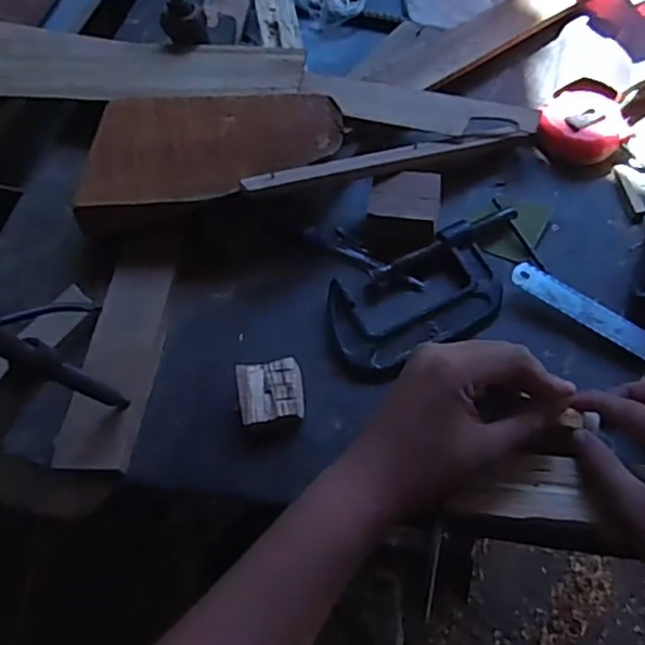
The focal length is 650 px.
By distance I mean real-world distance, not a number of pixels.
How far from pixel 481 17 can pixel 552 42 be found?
0.242 ft

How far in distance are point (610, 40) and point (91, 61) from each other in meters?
0.478

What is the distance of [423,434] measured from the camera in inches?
14.20

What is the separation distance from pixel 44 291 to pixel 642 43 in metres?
0.579

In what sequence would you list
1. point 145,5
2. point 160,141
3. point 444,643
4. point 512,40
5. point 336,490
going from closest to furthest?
point 336,490, point 160,141, point 512,40, point 145,5, point 444,643

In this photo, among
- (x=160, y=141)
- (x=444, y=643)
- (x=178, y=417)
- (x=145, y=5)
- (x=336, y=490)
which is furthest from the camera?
(x=444, y=643)

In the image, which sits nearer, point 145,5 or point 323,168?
point 323,168

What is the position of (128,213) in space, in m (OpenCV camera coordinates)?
(-0.146, -0.087, 0.530)

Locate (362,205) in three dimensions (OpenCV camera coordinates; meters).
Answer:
(0.036, -0.095, 0.520)

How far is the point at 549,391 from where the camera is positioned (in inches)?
14.61

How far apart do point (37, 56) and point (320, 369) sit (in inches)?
15.85

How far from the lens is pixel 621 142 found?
1.683ft

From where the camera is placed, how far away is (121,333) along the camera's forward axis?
0.494m

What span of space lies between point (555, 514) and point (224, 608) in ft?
0.647

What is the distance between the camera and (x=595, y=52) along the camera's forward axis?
0.571 meters

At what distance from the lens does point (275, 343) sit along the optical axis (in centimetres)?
48.8

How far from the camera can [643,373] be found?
427mm

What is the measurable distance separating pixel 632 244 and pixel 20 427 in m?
0.466

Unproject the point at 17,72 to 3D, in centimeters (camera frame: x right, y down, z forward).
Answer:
(-26.8, -22.7, 61.9)

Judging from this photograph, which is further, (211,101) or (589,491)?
(211,101)

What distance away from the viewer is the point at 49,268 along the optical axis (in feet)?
1.771

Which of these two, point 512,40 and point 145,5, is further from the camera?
point 145,5

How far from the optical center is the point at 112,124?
52.8 cm
